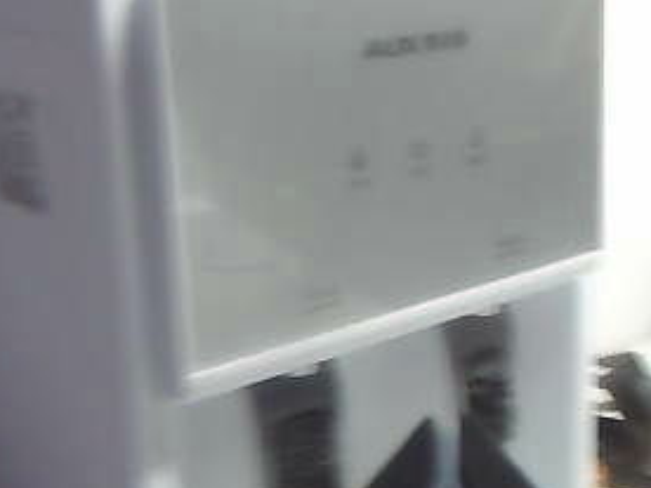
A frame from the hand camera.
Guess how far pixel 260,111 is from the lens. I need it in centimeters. ~42.4 cm
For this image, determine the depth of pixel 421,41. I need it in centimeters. ~45.6 cm
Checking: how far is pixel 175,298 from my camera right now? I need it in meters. ~0.423 m
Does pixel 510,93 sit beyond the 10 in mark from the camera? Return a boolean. true
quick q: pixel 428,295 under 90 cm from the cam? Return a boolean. true
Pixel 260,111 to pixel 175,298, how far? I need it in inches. ~3.1 in
